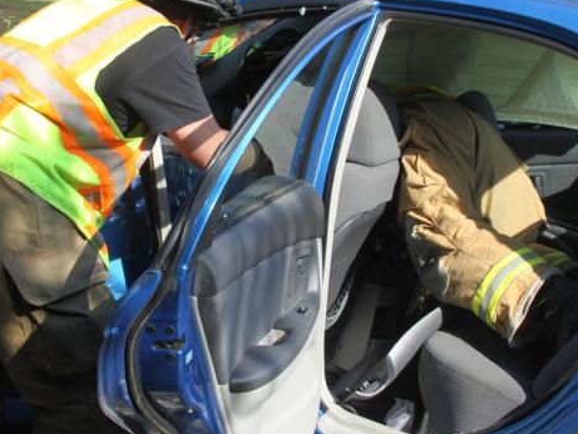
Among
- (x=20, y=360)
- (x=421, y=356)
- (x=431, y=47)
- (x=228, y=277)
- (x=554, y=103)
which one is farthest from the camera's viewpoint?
(x=554, y=103)

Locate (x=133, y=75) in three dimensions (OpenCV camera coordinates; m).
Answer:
(-0.37, -0.34, 2.05)

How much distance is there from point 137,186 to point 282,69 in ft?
2.59

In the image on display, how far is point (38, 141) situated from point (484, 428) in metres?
1.38

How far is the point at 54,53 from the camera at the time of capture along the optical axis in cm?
206

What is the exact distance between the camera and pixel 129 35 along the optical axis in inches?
81.5

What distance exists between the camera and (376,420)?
268 cm

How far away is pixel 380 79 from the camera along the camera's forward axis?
3.17 metres

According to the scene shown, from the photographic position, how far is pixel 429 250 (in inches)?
103

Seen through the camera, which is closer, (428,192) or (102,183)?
(102,183)

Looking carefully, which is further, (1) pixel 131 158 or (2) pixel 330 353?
(2) pixel 330 353

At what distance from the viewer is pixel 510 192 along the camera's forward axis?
2.86 metres

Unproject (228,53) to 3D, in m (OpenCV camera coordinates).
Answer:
(-0.19, -0.53, 2.76)

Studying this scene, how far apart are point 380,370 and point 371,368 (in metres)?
0.05

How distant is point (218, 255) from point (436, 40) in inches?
67.5

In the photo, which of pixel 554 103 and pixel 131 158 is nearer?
pixel 131 158

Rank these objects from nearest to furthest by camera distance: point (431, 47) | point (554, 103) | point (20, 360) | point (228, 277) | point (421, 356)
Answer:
1. point (228, 277)
2. point (20, 360)
3. point (421, 356)
4. point (431, 47)
5. point (554, 103)

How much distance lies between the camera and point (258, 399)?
1874mm

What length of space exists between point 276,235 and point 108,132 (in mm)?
512

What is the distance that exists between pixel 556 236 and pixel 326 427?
1.28 meters

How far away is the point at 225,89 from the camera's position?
2.86m

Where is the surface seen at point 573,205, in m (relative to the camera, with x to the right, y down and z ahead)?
(1.24, -0.05, 3.83)

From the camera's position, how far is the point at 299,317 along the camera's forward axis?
2104 millimetres
